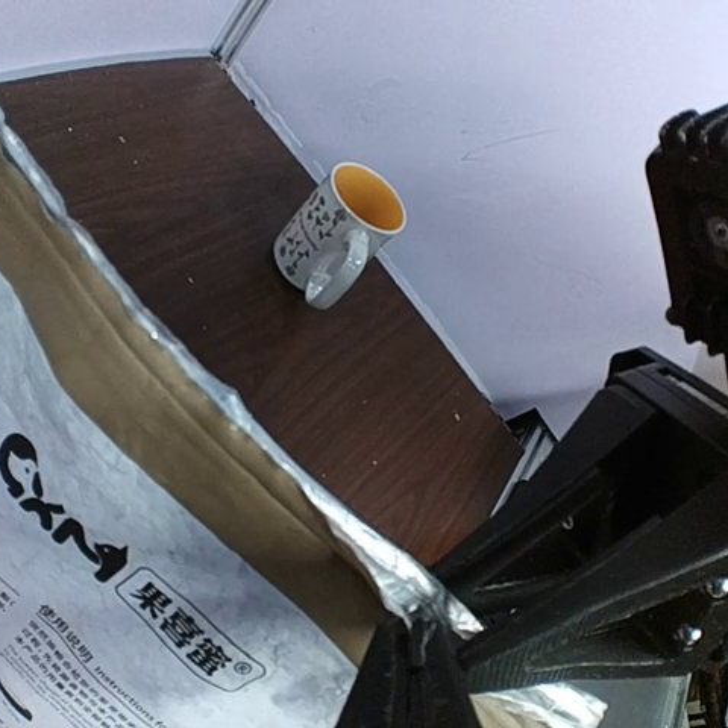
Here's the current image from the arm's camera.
How far off is the white mug from the hand's fingertips? Reply in plain English.
The Euclidean distance from the gripper fingertips to the white mug is 40.6 centimetres.
